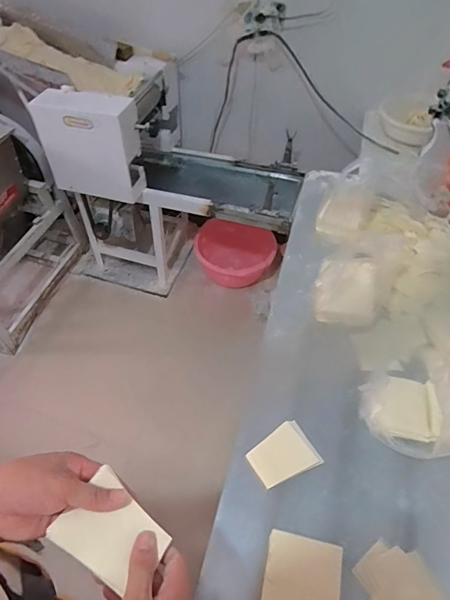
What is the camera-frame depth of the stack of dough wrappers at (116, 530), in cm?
39.9
